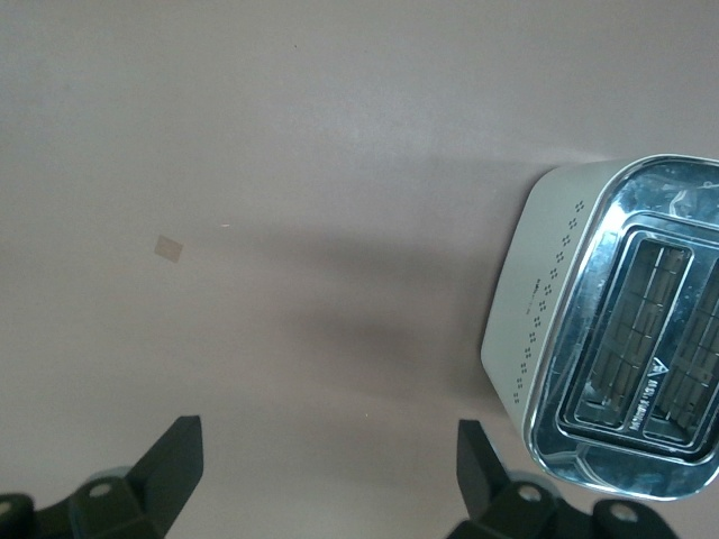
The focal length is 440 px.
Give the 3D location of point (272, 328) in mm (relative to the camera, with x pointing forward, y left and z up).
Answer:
(508, 105, -67)

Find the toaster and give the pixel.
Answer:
[612,326]

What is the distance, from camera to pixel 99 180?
483 mm

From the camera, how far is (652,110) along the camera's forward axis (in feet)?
1.439

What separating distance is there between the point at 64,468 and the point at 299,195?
476 mm

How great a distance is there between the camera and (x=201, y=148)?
47.1cm

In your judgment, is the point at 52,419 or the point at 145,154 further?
the point at 52,419

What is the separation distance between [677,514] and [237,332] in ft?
1.912

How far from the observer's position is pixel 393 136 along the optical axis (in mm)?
458

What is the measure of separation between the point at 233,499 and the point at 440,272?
396 mm

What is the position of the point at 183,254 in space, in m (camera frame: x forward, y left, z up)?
(0.495, 0.204, 0.019)

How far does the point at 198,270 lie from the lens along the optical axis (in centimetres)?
49.8

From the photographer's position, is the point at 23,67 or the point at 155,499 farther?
the point at 23,67

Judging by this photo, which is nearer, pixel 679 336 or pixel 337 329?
pixel 679 336

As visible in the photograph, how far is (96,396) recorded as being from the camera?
21.21 inches

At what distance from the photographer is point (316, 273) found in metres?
0.492

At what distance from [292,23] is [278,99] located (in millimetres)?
76

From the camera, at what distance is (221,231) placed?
48.8cm
